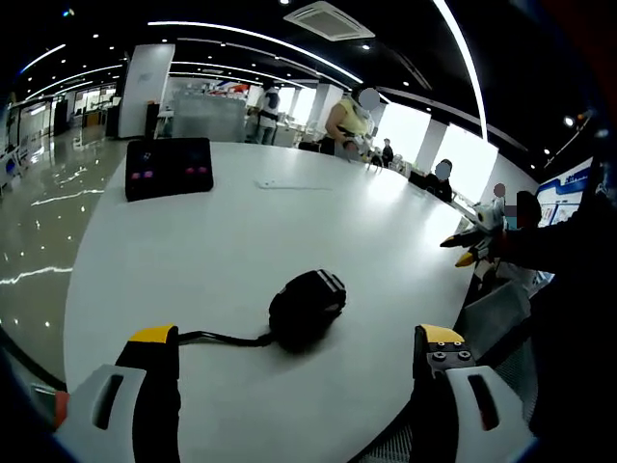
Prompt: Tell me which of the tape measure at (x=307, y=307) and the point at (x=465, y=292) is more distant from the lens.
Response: point at (x=465, y=292)

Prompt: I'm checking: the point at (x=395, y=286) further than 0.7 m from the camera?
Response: no

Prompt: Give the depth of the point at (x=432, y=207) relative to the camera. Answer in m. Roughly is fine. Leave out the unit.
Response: 1.14

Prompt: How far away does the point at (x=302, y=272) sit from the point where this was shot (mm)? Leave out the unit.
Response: 331

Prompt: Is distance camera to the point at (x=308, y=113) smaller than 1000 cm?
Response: yes

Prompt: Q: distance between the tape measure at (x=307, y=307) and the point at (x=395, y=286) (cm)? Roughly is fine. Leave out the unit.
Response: 25

